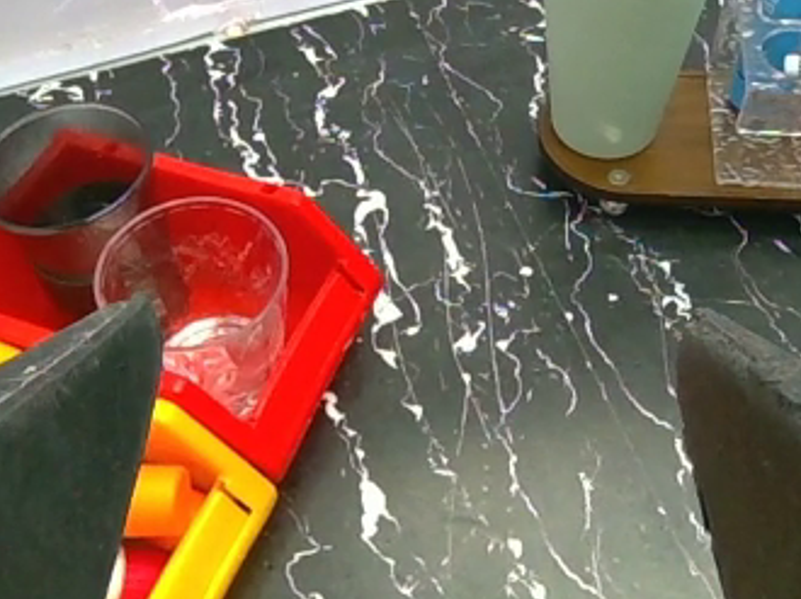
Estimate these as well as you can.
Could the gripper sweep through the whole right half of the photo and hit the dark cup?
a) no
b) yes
a)
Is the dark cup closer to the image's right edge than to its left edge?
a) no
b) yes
a)
